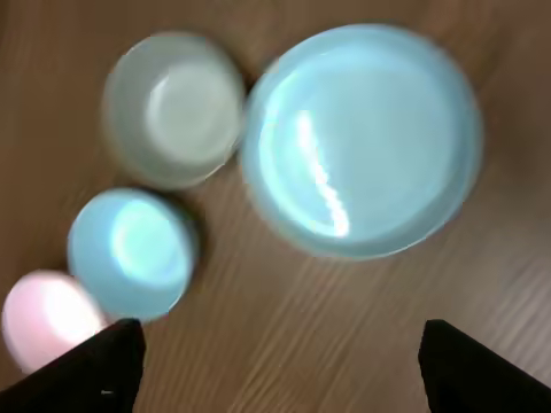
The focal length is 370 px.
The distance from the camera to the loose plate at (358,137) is 316 millimeters.
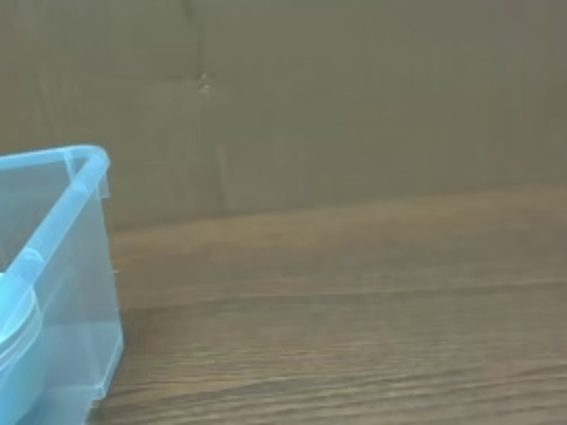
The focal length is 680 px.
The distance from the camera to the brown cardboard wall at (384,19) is 565 millimeters.
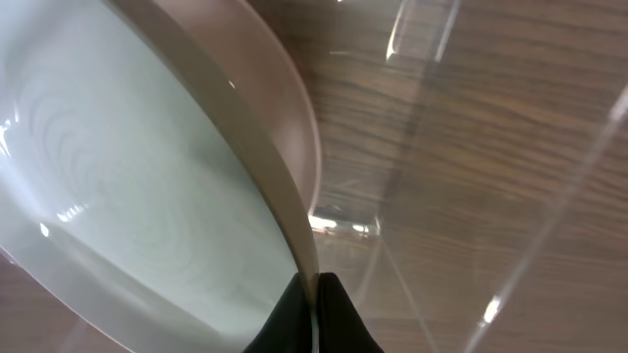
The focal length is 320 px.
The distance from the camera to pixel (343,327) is 62 millimeters.
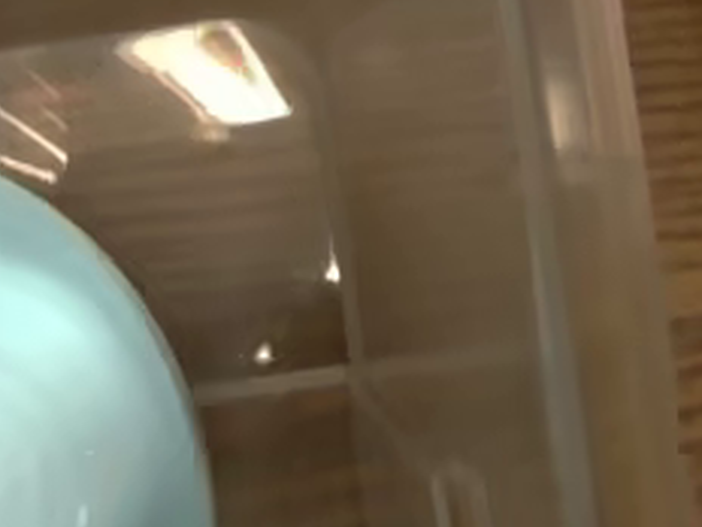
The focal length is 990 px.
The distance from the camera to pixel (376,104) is 205 millimeters.
